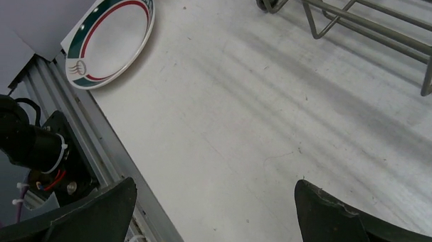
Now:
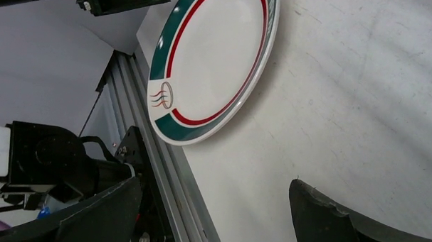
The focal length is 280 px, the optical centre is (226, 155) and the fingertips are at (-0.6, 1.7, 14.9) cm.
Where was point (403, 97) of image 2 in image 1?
[247, 86]
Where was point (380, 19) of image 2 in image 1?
[227, 44]
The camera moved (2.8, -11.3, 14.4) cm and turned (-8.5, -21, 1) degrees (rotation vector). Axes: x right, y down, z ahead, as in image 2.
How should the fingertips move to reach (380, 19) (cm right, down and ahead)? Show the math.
Same point in image 1: (227, 44)
Lens distortion: too large to triangulate
Depth by eye ≈ 17.5 cm
Right of the camera ≈ 9.8 cm
Down from the camera ≈ -8.6 cm
From the fingertips = (right, down, depth) − fingertips = (9.8, -8.6, 17.5) − (-0.6, 1.7, 14.9) = (10.4, -10.3, 2.6) cm
Would closing now pinch that exact spot? no
